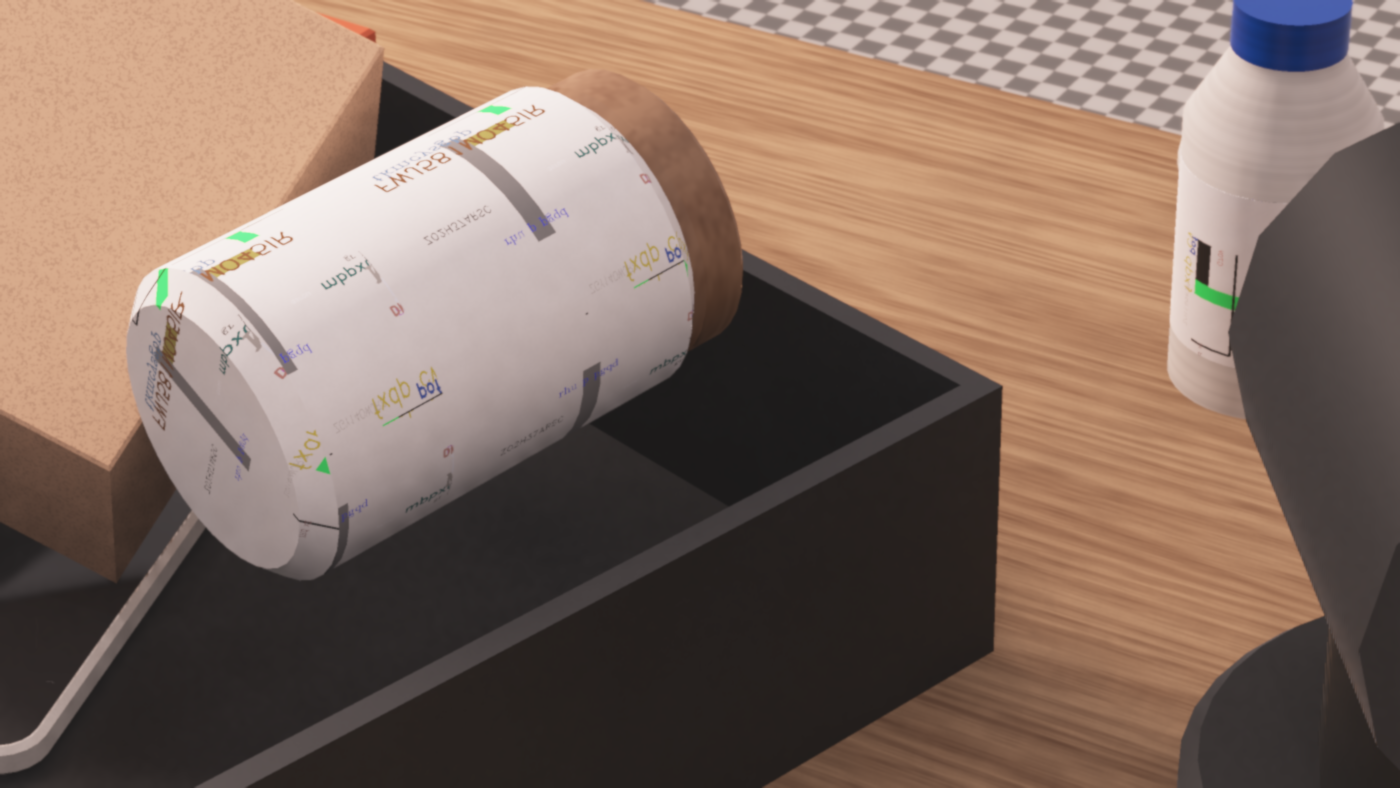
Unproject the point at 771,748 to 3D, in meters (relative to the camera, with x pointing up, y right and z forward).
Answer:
(-0.080, 0.016, 0.806)

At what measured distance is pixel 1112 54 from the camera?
2563mm

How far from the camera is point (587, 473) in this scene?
0.915 metres

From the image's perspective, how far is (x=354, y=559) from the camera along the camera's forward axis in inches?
34.80

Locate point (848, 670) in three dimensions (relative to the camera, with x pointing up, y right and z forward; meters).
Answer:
(-0.063, 0.034, 0.814)

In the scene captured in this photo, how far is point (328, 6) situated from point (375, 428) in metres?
0.428

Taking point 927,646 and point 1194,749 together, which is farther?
point 927,646

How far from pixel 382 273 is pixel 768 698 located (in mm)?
131

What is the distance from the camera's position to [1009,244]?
1018 millimetres

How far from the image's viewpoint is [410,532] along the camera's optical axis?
2.932 feet

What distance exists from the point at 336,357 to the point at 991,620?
7.29 inches

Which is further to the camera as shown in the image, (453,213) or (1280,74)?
(1280,74)

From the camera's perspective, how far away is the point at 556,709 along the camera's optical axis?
2.454ft

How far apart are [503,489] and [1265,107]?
21.6cm

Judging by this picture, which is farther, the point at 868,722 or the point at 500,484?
the point at 500,484

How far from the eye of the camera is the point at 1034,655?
850 mm

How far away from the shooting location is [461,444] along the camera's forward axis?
77.3 centimetres
